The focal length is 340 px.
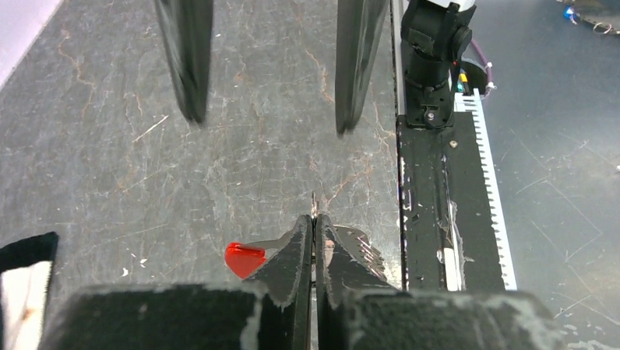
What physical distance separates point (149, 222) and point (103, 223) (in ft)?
0.216

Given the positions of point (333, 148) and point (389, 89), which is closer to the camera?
point (333, 148)

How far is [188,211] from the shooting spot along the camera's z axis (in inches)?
18.44

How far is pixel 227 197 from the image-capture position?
0.474 meters

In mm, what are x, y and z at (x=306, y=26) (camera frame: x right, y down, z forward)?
(-7, -283, 642)

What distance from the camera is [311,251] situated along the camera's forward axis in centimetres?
10.6

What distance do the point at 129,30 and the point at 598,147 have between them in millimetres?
834

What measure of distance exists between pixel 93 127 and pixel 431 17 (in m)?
0.539

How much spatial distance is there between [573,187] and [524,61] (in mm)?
237

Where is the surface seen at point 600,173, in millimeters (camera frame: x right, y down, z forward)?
(394, -3, 442)

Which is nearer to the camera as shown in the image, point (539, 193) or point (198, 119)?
point (198, 119)

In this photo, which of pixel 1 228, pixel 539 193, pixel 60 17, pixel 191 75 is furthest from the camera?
pixel 60 17

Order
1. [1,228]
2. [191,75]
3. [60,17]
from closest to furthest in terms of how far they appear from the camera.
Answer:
[191,75] < [1,228] < [60,17]

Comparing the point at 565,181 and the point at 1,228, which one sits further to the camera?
the point at 1,228

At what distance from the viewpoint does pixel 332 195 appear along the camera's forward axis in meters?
0.462

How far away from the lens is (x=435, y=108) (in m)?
0.502

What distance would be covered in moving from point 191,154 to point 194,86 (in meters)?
0.452

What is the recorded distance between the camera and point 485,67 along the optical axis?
546 mm

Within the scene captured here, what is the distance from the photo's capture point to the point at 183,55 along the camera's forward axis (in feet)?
0.277

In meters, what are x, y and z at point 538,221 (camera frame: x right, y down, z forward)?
(0.291, 0.059, 0.417)

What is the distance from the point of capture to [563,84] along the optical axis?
1.711ft

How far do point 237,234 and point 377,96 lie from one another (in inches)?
12.03

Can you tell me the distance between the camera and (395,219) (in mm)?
437
